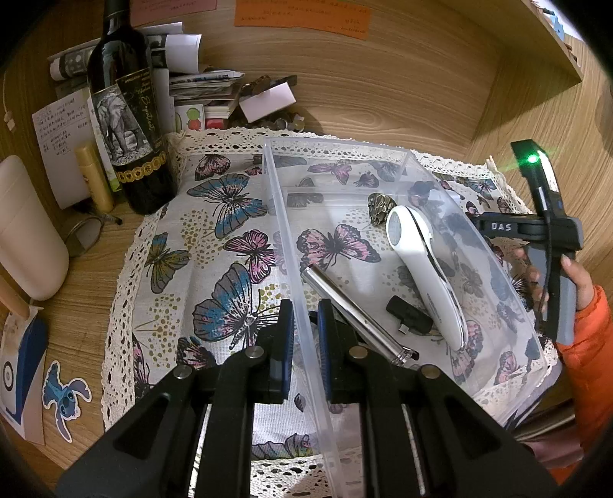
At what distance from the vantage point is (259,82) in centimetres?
24.6

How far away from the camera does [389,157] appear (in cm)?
22.9

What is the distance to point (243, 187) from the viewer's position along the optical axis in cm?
25.5

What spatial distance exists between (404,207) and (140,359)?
0.862 feet

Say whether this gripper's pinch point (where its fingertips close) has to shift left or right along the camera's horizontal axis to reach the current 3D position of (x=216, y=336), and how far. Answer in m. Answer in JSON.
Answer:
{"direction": "left", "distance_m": 0.063}

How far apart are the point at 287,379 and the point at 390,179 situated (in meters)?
0.24

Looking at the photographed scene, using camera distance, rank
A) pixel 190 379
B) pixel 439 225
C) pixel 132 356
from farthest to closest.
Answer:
pixel 439 225 > pixel 132 356 > pixel 190 379

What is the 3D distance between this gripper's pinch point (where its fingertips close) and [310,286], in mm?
56

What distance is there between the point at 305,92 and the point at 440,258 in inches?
12.63

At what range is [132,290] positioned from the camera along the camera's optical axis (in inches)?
6.29

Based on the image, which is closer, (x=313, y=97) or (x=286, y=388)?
(x=286, y=388)

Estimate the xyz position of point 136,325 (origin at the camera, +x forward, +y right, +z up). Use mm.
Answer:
(141, -131, -60)

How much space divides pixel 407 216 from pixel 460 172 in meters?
0.30

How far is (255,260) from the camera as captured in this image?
19.8 cm

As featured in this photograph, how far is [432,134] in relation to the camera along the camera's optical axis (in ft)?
1.33

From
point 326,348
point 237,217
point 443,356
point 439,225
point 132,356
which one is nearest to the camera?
point 326,348

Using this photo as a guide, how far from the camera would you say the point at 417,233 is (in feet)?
0.63

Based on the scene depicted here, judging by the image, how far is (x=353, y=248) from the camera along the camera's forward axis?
22.1cm

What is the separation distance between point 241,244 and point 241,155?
0.14 metres

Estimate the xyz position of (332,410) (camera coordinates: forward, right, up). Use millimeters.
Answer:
(127, 17, -106)

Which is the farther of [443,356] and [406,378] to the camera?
[443,356]

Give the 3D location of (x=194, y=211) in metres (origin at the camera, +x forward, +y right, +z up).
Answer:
(0.226, -0.117, 0.038)

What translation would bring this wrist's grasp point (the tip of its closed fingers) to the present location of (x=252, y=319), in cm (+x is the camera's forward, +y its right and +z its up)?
(3.2, -3.9, -1.7)

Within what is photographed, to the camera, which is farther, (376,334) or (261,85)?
(261,85)

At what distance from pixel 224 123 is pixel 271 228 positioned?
0.15 meters

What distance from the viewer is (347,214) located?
9.97 inches

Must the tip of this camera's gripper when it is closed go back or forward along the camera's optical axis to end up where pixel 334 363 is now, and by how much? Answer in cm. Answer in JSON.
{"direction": "back", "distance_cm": 5.6}
